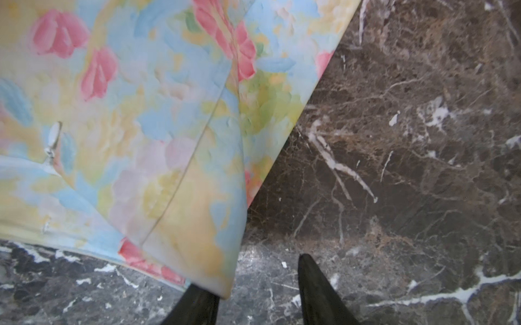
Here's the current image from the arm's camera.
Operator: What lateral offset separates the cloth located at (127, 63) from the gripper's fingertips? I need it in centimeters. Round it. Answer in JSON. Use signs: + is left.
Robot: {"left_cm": 7}
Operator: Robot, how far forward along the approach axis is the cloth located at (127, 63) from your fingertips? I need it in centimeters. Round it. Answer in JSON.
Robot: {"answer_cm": 5}
